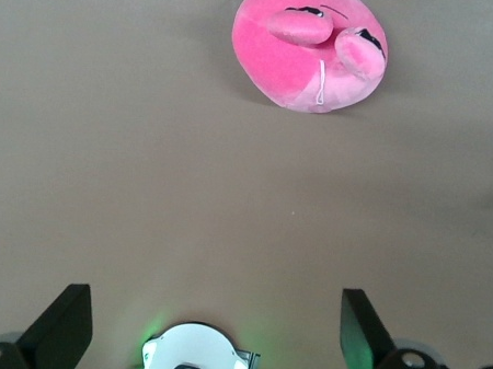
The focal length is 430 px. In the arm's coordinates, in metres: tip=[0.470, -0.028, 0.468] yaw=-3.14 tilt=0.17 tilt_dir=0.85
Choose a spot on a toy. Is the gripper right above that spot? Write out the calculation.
Toy: at (309, 43)
Where the gripper would land: (271, 131)
Error right in the picture ≈ 0.044 m
Error up in the picture ≈ 0.113 m
Picture right, in the arm's axes = (cos(yaw), sin(yaw)) = (cos(-3.14), sin(-3.14)) = (-1.000, -0.002)
Picture up, in the arm's axes = (-sin(yaw), cos(yaw)) = (0.002, -1.000)
Move = error right × picture right + error up × picture up = 0.044 × (-1.000, -0.002) + 0.113 × (0.002, -1.000) = (-0.044, -0.113) m
Target = tip + move = (0.470, -0.028) + (-0.044, -0.113) = (0.426, -0.141) m
Distance to move = √((-0.044)² + (-0.113)²) = 0.121 m
Lined up (within 0.02 m)? 0.121 ≥ 0.02, so no
